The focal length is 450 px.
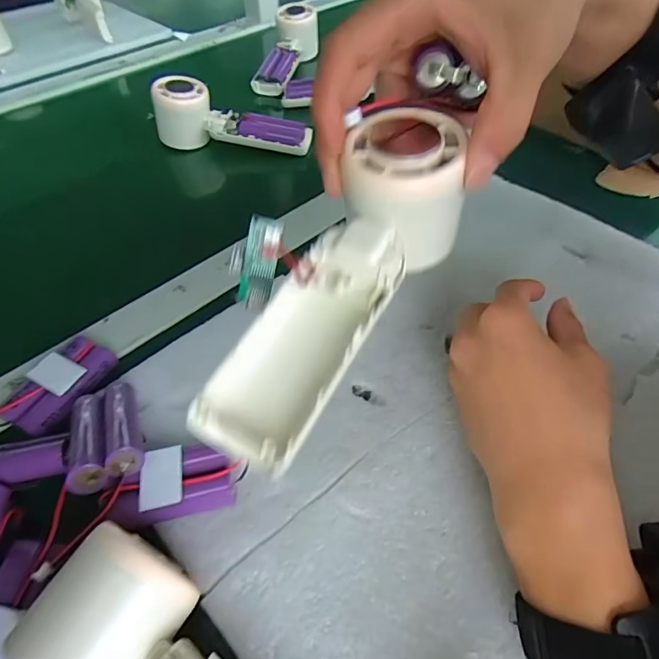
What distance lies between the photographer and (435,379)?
0.295m

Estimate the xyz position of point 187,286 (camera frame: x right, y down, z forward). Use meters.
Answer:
(-0.111, -0.033, 0.355)

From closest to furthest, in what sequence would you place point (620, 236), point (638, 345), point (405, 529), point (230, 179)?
point (405, 529), point (638, 345), point (620, 236), point (230, 179)

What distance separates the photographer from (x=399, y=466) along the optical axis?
25.5cm

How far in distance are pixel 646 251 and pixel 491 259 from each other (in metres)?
0.132

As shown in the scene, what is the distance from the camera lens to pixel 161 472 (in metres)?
0.234

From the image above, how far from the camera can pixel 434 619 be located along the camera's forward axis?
0.691ft

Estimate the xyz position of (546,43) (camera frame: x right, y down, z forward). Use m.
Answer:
(0.088, -0.116, 0.184)

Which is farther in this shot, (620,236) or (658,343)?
(620,236)

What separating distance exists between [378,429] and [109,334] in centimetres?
20.5

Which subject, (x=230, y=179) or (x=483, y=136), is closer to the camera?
(x=483, y=136)

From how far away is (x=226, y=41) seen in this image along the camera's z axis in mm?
697

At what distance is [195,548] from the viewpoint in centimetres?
23.1

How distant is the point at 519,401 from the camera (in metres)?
0.206

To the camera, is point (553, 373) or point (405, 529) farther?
point (405, 529)

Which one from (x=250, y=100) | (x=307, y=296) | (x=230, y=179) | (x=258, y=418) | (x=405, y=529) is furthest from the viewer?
(x=250, y=100)

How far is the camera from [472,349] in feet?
0.757

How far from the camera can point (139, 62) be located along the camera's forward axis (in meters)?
0.641

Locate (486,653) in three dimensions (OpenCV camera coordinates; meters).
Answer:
(0.070, 0.144, 0.202)

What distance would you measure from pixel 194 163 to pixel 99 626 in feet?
1.473

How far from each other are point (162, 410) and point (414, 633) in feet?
0.594

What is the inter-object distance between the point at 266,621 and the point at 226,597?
0.022m

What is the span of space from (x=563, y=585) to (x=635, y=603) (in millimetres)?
23
